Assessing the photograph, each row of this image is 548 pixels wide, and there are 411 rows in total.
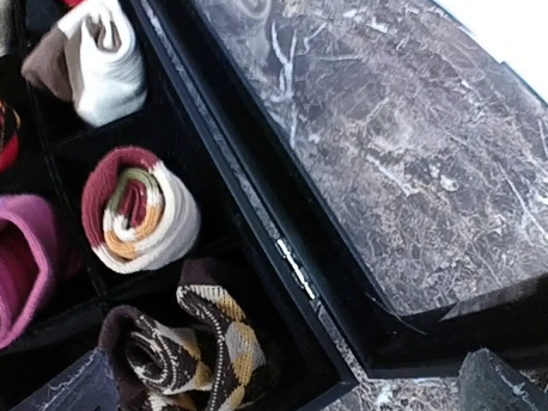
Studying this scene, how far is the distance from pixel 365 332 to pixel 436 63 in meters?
0.274

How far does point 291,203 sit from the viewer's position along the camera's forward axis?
18.1 cm

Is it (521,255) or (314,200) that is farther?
(521,255)

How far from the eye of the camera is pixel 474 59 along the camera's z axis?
0.351 m

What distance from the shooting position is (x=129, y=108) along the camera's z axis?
243 mm

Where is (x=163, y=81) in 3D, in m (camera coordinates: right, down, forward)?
(-0.059, -0.065, 0.206)

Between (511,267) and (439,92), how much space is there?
0.160 metres

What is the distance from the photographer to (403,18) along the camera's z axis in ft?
1.158

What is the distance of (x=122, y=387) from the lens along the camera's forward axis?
6.11 inches

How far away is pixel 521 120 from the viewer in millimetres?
334

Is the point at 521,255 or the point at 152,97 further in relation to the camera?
the point at 521,255

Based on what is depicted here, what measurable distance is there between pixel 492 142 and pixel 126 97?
293mm

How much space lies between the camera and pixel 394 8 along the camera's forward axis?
355mm

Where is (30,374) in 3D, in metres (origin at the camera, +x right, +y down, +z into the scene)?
(-0.132, 0.094, 0.184)

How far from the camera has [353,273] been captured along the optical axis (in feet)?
0.561

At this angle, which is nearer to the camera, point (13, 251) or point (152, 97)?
point (13, 251)

